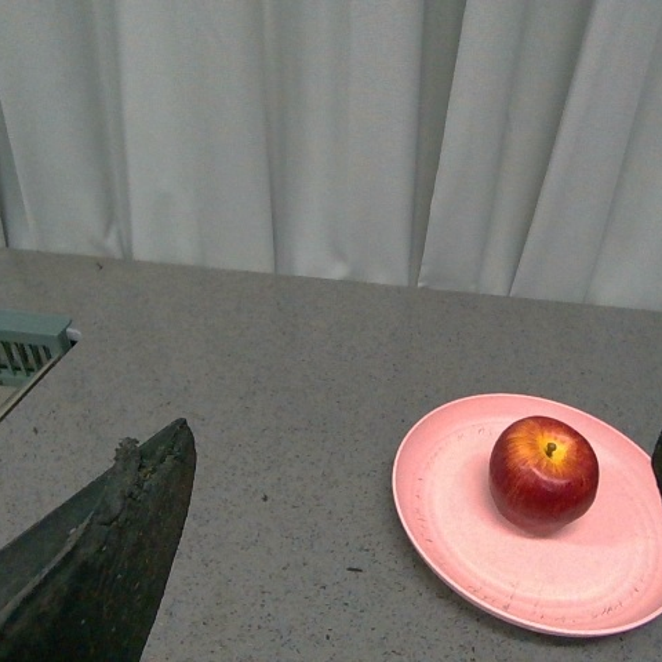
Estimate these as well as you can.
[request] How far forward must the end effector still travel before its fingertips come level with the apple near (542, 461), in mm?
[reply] Approx. 214 millimetres.
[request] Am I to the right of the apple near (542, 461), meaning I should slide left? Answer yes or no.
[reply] no
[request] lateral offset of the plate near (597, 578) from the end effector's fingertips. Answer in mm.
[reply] Maybe 154 millimetres to the right.
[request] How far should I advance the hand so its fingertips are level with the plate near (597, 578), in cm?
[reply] Around 17.3 centimetres forward.
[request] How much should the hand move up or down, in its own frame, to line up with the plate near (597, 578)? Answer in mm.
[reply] Shift 276 millimetres down.
